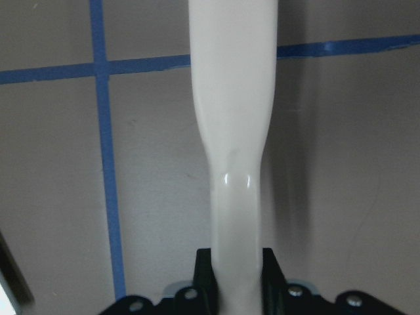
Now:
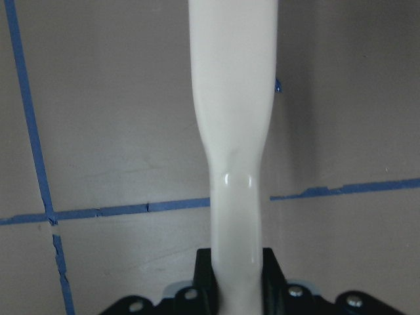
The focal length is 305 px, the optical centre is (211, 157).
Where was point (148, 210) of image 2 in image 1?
out of view
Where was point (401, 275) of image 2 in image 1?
out of view
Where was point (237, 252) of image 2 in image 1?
moved
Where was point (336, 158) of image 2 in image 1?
out of view
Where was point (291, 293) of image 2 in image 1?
on the gripper
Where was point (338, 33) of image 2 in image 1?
out of view
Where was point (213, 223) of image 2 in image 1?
moved
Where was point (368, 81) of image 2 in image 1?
out of view
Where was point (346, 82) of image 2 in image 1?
out of view
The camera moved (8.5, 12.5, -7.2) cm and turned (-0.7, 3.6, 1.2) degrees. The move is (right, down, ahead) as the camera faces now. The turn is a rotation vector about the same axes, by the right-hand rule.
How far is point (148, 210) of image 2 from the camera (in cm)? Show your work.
In image 1: out of view, so can't triangulate
Depth: about 34.1 cm
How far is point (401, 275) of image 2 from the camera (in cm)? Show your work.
In image 1: out of view, so can't triangulate
Depth: about 34.5 cm
